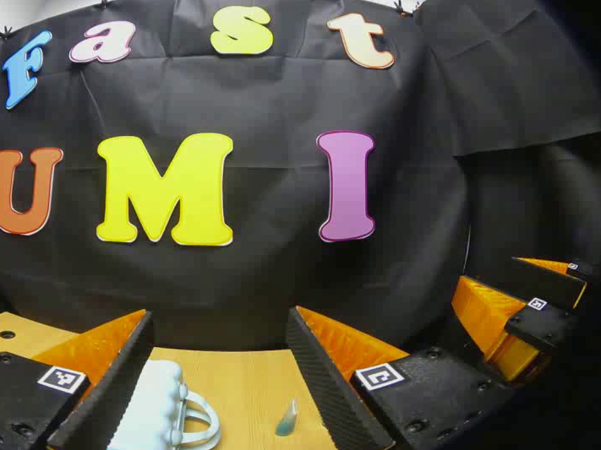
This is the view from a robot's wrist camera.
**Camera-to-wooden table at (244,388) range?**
18.5 inches

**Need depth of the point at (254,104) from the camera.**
22.6 inches

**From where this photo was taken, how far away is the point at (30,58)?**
13.3 inches

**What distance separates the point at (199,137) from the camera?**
21.4 inches

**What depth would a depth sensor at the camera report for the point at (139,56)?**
18.8 inches

